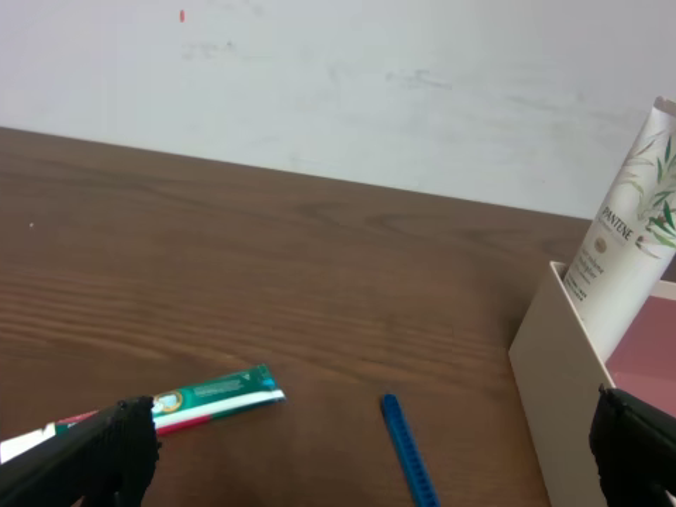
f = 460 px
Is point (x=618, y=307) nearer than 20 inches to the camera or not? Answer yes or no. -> Yes.
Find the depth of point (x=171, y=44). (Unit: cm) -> 52.9 centimetres.
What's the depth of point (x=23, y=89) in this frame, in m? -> 0.566 metres.
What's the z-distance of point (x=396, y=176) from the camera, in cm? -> 60.5 centimetres.
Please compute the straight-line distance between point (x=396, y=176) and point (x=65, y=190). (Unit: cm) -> 37.8 centimetres.
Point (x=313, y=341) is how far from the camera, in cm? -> 34.8 centimetres.
